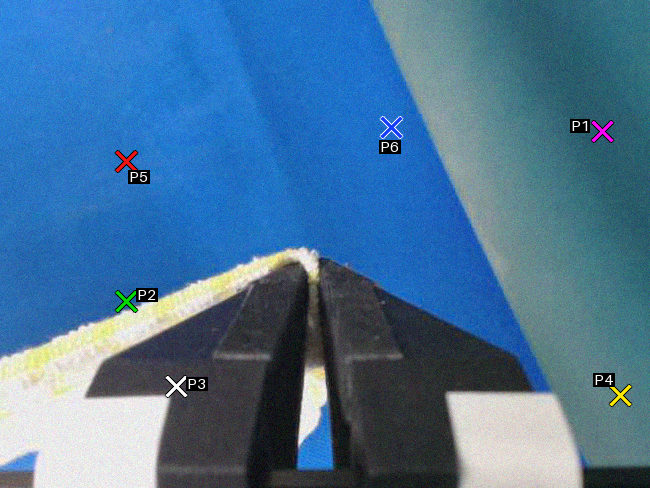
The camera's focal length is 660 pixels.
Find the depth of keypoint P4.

29.1 cm

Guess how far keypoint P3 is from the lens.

6.5 cm

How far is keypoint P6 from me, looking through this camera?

32.0 cm

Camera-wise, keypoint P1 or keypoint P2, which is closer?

Keypoint P2

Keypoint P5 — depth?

29.8 cm

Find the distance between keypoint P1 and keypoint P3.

31.8 cm

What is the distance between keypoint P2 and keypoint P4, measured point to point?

21.8 cm

